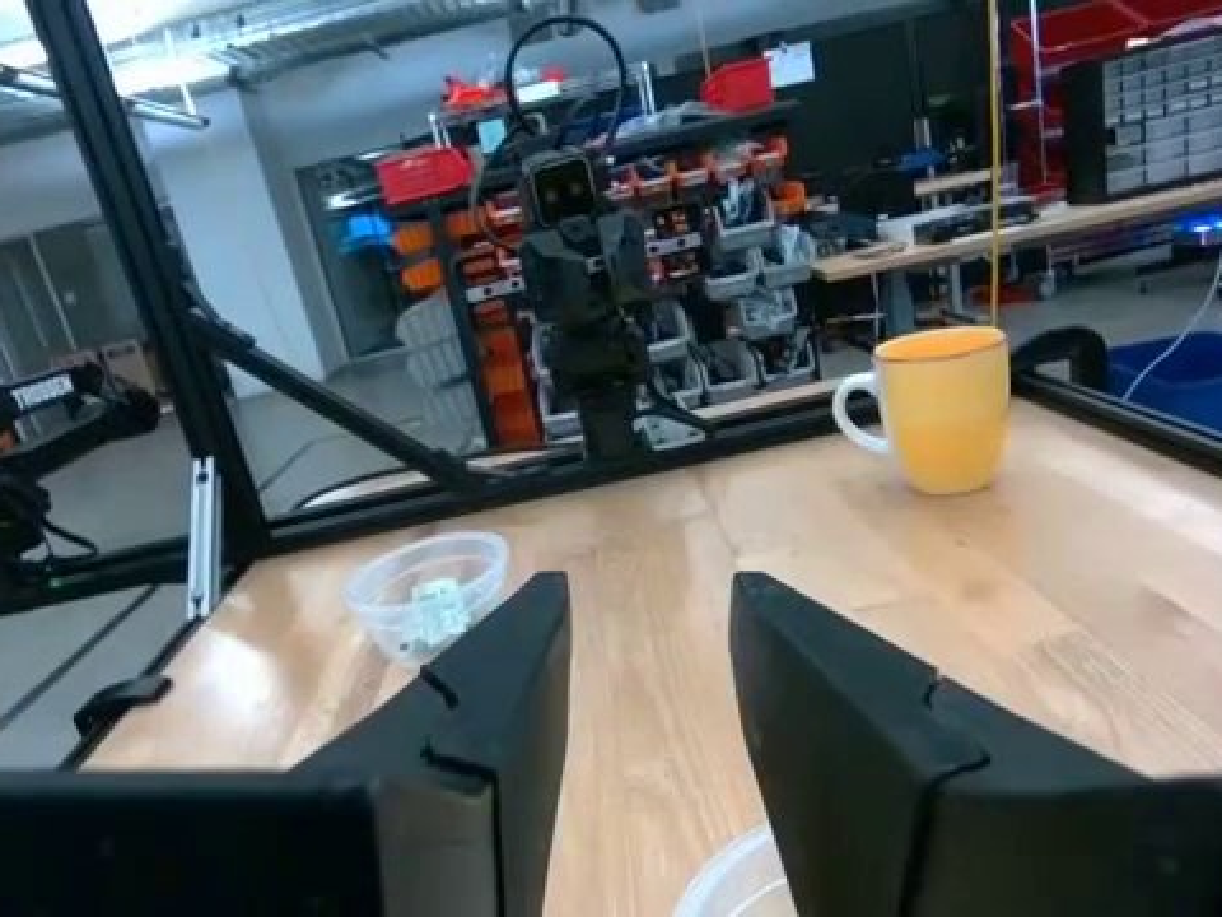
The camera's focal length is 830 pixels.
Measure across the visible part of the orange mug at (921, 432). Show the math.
True span ≈ 11.1 cm
Endpoints: (921, 334), (921, 490)
Span in pixels = 490 - 334 = 156 px
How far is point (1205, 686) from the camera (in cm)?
33.6
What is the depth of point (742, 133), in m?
2.053
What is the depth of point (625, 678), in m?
0.443
